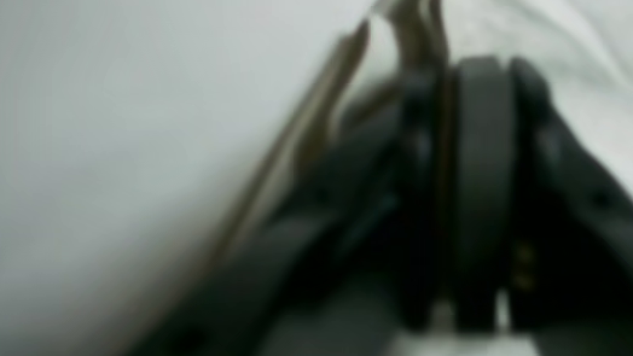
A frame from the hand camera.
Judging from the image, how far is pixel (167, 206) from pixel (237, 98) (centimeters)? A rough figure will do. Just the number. 2
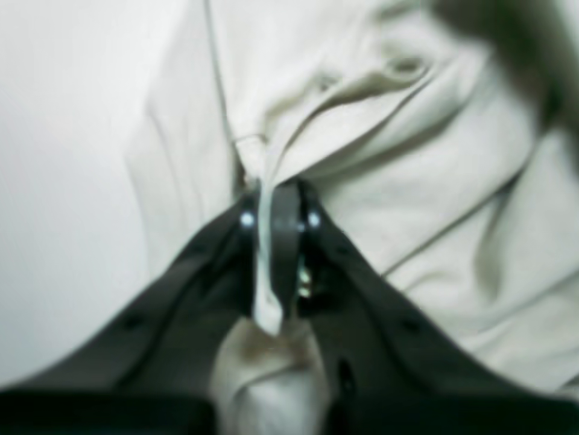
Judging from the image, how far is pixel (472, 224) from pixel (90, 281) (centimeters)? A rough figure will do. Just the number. 17
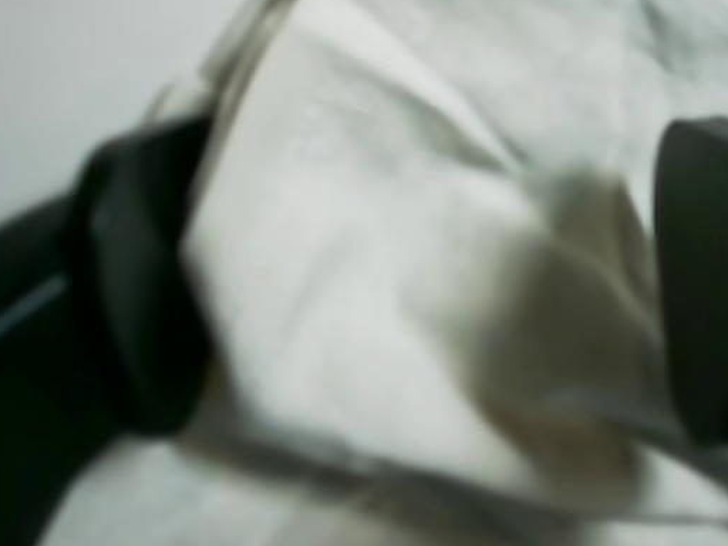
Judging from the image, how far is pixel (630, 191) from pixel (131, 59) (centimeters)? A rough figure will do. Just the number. 7
